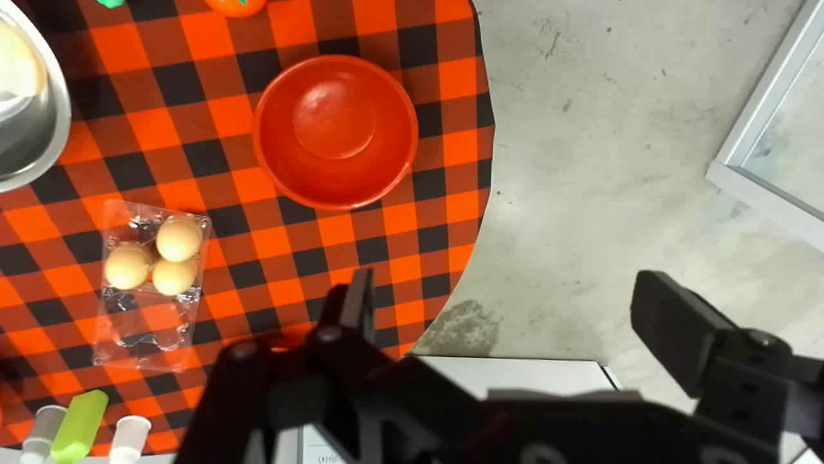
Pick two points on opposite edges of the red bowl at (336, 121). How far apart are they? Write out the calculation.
True size ≈ 15.8 cm
Edges: (253, 132), (417, 132)
Size in pixels = 417 - 253 = 164 px
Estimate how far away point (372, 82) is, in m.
0.466
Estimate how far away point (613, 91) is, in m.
1.262
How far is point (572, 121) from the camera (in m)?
1.289
